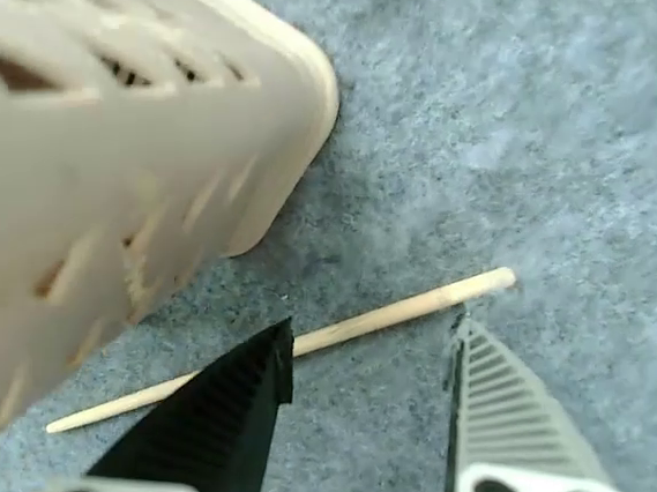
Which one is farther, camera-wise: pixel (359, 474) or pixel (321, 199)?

Of pixel (359, 474) and pixel (321, 199), the camera is farther from pixel (359, 474).

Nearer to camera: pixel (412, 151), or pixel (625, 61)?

Out of pixel (412, 151) and pixel (625, 61), closest to the camera is pixel (625, 61).

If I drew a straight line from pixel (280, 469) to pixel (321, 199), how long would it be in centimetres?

The actual distance between pixel (280, 469) and pixel (321, 199) is close to 11 cm.

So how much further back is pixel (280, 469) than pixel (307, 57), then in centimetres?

Subtracting the depth of pixel (307, 57) from that of pixel (280, 469) gives 5 cm.

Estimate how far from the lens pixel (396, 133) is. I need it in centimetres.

The z-distance from the camera to pixel (396, 133) is 15 cm.

